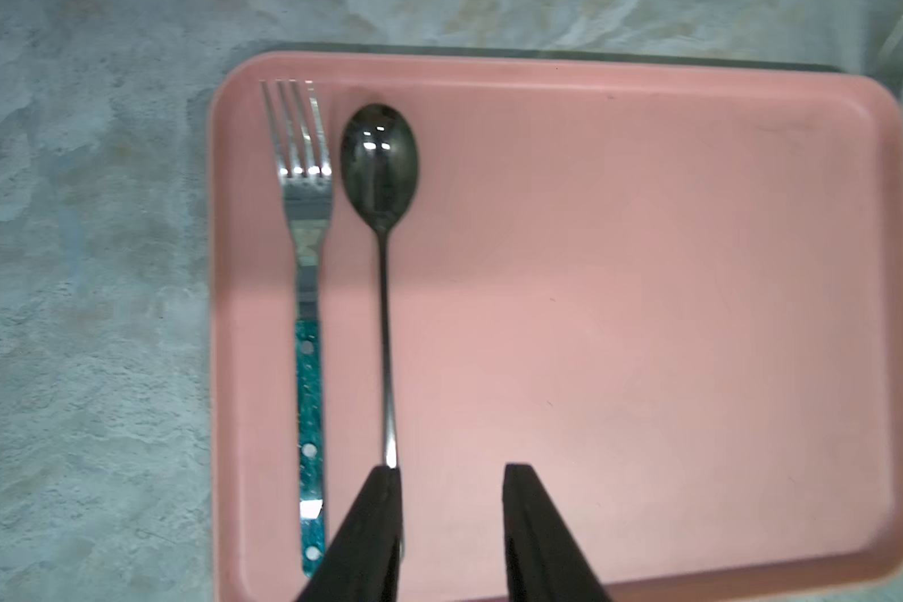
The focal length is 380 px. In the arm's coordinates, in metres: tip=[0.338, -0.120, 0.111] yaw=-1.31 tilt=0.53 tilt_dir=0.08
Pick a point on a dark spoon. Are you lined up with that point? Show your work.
Dark spoon: at (380, 156)
Going straight down, the gripper lands at: (433, 379)
Gap right in the image ~ -0.026 m
Gap up in the image ~ 0.101 m
Image right, in the arm's axes = (cos(yaw), sin(yaw)) = (cos(-1.31), sin(-1.31)) = (0.258, -0.966)
Image up, in the arm's axes = (-sin(yaw), cos(yaw)) = (0.966, 0.258)
Move = gap right * image right + gap up * image up = -0.026 * (0.258, -0.966) + 0.101 * (0.966, 0.258) = (0.091, 0.051) m
Goal = tip + move = (0.338, -0.120) + (0.091, 0.051) = (0.429, -0.069) m
Length of the move = sqrt(0.091**2 + 0.051**2) = 0.104 m
Lined up (within 0.02 m)? 0.104 >= 0.02, so no
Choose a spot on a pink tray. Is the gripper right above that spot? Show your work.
Pink tray: at (681, 333)
Going straight down, the gripper lands at: (433, 379)
Gap right in the image ~ 0.138 m
Gap up in the image ~ 0.019 m
Image right, in the arm's axes = (cos(yaw), sin(yaw)) = (cos(-1.31), sin(-1.31)) = (0.258, -0.966)
Image up, in the arm's axes = (-sin(yaw), cos(yaw)) = (0.966, 0.258)
Move = gap right * image right + gap up * image up = 0.138 * (0.258, -0.966) + 0.019 * (0.966, 0.258) = (0.054, -0.128) m
Goal = tip + move = (0.338, -0.120) + (0.054, -0.128) = (0.392, -0.248) m
Length of the move = sqrt(0.054**2 + (-0.128)**2) = 0.139 m
Lined up (within 0.02 m)? 0.139 >= 0.02, so no
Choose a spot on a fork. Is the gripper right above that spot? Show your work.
Fork: at (303, 250)
Going straight down, the gripper lands at: (433, 379)
Gap right in the image ~ -0.063 m
Gap up in the image ~ 0.061 m
Image right, in the arm's axes = (cos(yaw), sin(yaw)) = (cos(-1.31), sin(-1.31)) = (0.258, -0.966)
Image up, in the arm's axes = (-sin(yaw), cos(yaw)) = (0.966, 0.258)
Move = gap right * image right + gap up * image up = -0.063 * (0.258, -0.966) + 0.061 * (0.966, 0.258) = (0.043, 0.077) m
Goal = tip + move = (0.338, -0.120) + (0.043, 0.077) = (0.381, -0.043) m
Length of the move = sqrt(0.043**2 + 0.077**2) = 0.088 m
Lined up (within 0.02 m)? 0.088 >= 0.02, so no
